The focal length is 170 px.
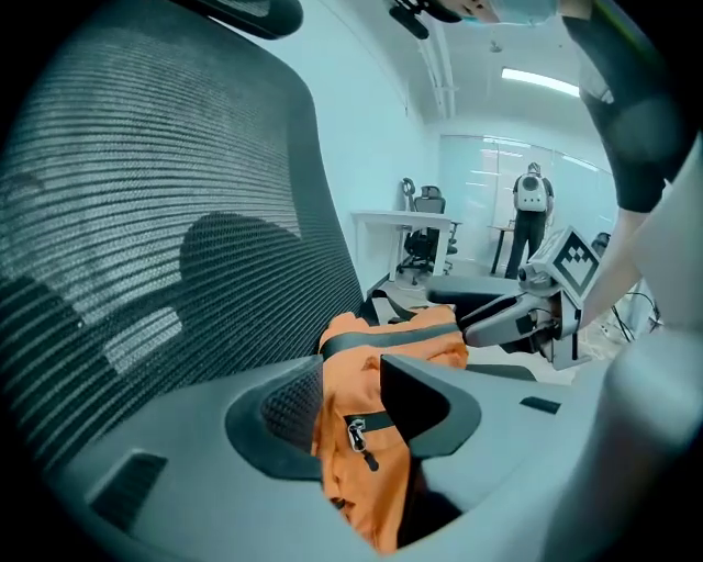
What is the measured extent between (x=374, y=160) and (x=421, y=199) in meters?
1.25

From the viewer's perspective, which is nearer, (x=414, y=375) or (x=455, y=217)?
(x=414, y=375)

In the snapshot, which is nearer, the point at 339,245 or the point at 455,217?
the point at 339,245

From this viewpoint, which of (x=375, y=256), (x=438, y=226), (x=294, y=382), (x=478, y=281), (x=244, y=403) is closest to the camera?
(x=244, y=403)

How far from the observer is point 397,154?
1.40 meters

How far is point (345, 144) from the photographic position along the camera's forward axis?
2.649 feet

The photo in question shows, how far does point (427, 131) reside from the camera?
2302 millimetres

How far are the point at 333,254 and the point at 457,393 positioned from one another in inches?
6.87

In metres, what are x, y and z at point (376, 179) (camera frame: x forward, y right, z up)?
(1.181, 0.189, 0.782)

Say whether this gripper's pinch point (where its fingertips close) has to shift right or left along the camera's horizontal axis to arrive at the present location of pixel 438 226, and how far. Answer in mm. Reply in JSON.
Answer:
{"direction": "right", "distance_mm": 466}

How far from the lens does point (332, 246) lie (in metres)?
0.20

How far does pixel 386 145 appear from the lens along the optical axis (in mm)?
1191

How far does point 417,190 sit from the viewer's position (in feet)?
7.40

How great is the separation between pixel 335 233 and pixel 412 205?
208.2 cm

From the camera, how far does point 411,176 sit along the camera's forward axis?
1859 millimetres

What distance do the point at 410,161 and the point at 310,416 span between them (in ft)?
7.73

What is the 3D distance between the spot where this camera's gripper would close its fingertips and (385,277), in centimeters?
177.0

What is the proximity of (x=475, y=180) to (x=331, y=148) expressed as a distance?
3148mm

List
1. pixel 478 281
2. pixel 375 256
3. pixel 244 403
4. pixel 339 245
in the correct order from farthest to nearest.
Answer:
pixel 375 256 > pixel 478 281 > pixel 339 245 > pixel 244 403

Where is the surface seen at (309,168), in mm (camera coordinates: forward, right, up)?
(194, -57, 147)

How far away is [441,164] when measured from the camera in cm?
258.5

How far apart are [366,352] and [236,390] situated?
0.337 ft

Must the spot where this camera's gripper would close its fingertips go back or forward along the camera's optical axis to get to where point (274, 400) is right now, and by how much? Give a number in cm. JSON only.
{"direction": "back", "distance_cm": 5.6}

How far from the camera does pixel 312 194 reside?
19.3cm

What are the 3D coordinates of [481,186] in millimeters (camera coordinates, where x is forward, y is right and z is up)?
(2386, 2408, 1733)

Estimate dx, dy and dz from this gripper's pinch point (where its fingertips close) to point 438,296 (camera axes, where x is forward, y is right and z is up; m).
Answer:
(0.139, 0.132, 0.024)

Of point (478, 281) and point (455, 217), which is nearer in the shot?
point (478, 281)
